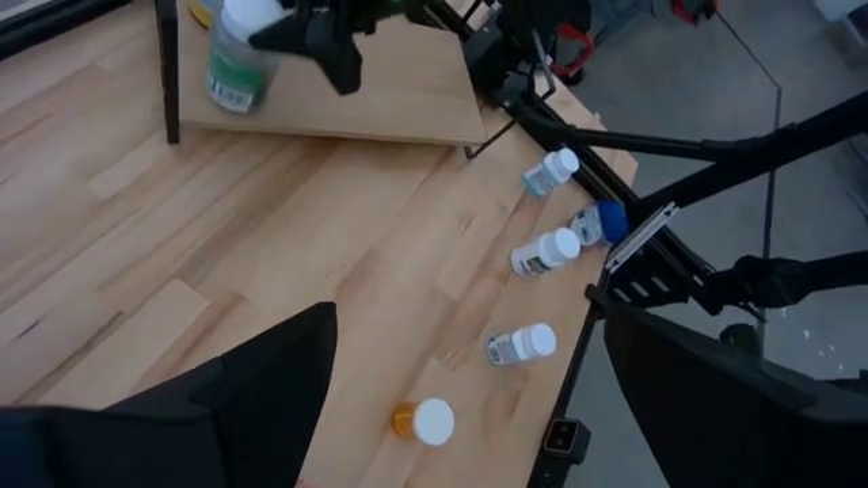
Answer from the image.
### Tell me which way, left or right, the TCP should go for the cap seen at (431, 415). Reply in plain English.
It's left for the cap seen at (431, 415).

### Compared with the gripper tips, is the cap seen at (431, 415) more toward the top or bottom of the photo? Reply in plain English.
The cap seen at (431, 415) is closer to the bottom edge than the gripper tips.

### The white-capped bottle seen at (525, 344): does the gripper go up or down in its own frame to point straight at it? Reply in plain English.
The gripper should go down.

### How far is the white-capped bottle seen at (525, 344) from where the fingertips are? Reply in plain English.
Something like 17.4 in.

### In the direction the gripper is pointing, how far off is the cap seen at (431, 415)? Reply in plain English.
10.4 in from the fingertips.

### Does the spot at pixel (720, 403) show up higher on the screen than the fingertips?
No.

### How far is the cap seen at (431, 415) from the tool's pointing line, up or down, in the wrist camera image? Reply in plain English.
Around 10.1 in down, I think.

